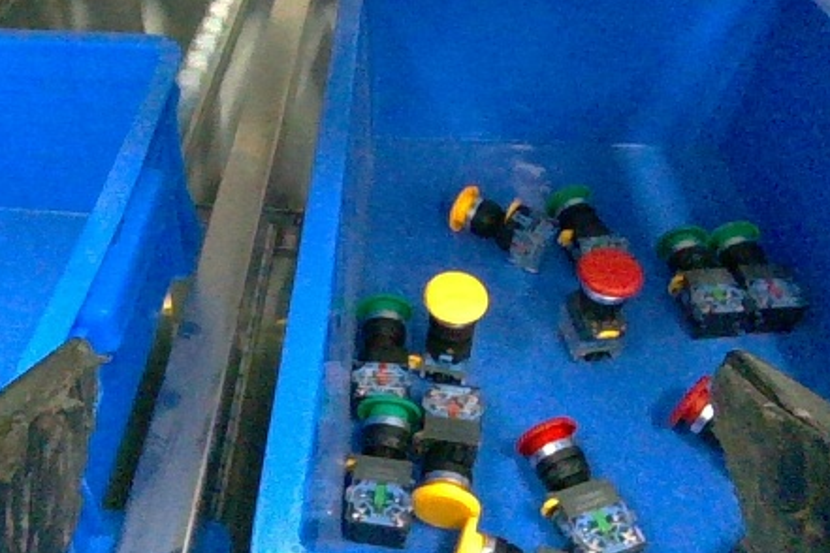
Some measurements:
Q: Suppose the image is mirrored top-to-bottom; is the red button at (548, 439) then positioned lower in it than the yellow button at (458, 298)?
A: no
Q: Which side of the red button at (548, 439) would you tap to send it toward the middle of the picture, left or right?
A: right
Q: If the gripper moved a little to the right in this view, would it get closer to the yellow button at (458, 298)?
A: yes
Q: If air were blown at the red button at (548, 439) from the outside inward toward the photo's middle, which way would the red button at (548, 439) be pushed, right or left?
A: left
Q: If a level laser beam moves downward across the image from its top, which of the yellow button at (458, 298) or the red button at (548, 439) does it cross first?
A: the yellow button
